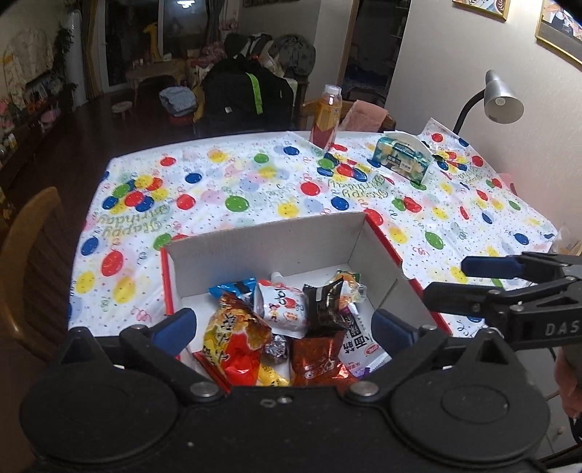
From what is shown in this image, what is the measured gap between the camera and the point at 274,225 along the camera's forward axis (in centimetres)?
33.2

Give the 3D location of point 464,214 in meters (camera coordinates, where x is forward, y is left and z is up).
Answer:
(0.597, -0.470, 0.088)

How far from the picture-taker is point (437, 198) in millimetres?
626

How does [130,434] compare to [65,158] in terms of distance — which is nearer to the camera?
[130,434]

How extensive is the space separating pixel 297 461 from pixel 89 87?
5148mm

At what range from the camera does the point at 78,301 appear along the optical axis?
1.049ft

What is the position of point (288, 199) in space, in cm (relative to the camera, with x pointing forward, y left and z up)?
(53.9, -0.6, 9.6)

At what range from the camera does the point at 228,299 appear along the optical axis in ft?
0.955

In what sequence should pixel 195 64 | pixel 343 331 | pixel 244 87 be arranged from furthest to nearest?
pixel 195 64, pixel 244 87, pixel 343 331

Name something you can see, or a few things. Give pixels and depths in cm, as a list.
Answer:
- white cardboard box [269,247]: 35.4 cm
- balloon tablecloth [254,181]: 57.1 cm

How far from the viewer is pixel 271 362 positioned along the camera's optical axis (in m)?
0.309

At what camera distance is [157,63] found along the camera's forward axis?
9.531 ft

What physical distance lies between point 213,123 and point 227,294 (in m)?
1.897

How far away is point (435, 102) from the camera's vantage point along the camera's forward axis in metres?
1.000

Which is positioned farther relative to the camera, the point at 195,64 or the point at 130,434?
the point at 195,64

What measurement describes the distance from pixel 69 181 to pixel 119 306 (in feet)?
6.880

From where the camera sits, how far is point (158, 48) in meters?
3.229

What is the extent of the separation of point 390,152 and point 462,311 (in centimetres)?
62.8
